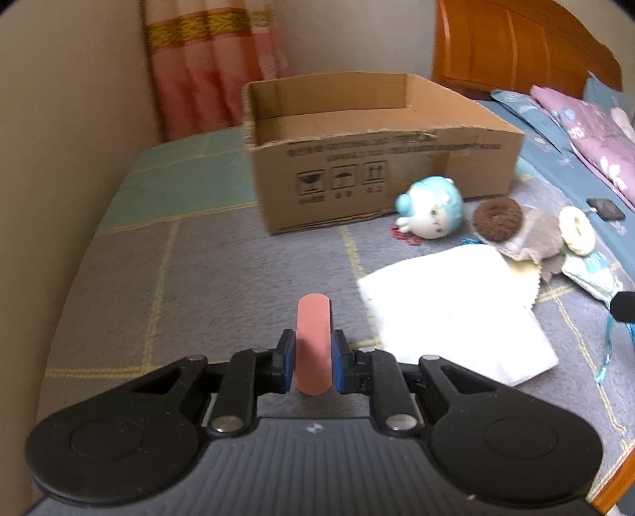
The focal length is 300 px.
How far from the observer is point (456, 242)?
219 mm

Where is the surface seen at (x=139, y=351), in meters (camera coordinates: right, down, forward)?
(-0.115, 0.055, 0.165)

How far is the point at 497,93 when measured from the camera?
32.88 inches

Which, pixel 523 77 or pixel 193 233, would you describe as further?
pixel 523 77

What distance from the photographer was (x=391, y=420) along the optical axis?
0.197ft

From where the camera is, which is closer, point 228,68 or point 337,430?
point 337,430

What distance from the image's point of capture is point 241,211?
25.6 cm

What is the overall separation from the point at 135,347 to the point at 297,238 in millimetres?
144

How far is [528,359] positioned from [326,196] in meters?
0.17

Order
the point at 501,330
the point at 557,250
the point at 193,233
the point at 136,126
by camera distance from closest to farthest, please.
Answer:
the point at 501,330
the point at 557,250
the point at 193,233
the point at 136,126

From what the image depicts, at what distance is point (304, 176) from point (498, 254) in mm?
145

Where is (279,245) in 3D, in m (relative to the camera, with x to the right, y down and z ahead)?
(-0.026, -0.016, 0.225)

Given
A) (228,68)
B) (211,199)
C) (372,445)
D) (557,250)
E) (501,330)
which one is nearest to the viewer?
(372,445)

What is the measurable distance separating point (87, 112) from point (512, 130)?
1.577 ft

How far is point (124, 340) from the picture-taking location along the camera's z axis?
0.558ft

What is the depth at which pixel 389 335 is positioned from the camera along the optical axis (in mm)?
159

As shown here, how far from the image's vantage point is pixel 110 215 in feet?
0.89

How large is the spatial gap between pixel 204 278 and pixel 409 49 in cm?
118.7

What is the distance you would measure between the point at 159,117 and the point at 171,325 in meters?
0.59

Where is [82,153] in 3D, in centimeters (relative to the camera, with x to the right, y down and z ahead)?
(-27.8, -13.7, 25.4)

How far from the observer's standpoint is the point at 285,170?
0.19 meters

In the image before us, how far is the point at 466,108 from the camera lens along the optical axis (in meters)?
0.28
